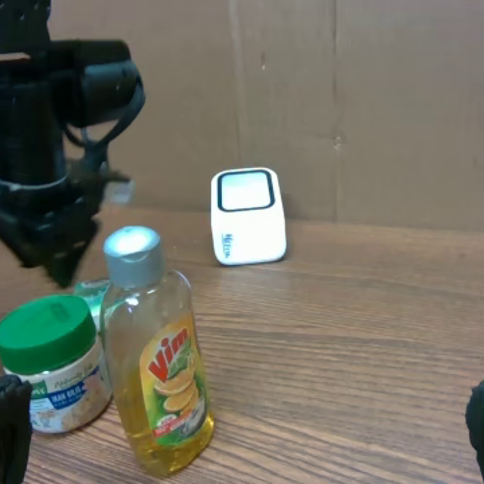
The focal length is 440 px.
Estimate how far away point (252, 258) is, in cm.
53.8
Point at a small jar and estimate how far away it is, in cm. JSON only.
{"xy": [45, 335], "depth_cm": 29.9}
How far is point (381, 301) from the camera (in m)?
0.450
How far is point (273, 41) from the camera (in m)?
0.575
